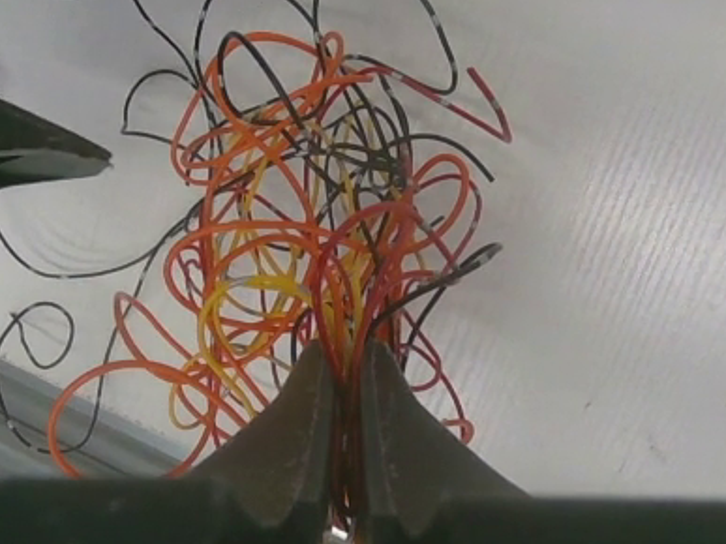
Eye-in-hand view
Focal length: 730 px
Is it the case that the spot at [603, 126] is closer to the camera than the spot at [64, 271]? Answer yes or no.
yes
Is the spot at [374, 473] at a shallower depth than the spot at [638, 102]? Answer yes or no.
yes
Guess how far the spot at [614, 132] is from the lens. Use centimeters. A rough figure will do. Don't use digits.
twenty-six centimetres
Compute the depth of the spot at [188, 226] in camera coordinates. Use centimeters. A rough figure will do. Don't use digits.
thirty centimetres
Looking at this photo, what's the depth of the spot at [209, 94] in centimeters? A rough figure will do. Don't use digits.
twenty-eight centimetres
